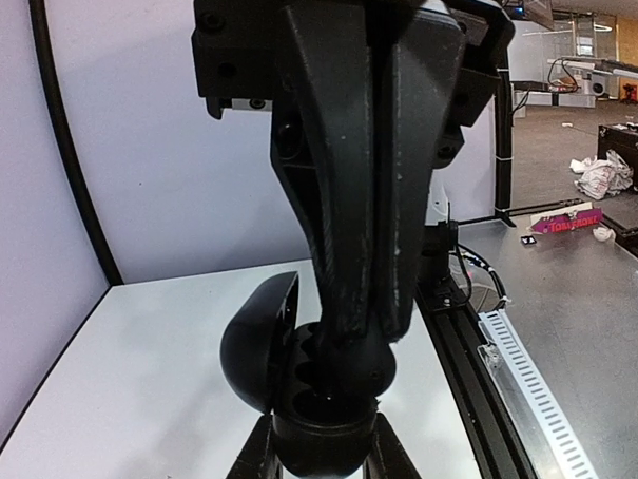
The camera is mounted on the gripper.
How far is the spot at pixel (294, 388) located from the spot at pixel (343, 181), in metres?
~0.045 metres

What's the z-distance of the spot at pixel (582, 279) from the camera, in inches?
~21.6 inches

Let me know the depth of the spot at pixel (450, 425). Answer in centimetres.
~37.5 centimetres

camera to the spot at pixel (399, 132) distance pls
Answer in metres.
~0.071 metres

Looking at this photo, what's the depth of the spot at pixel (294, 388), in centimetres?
~7.5 centimetres

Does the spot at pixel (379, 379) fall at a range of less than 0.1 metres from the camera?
Yes

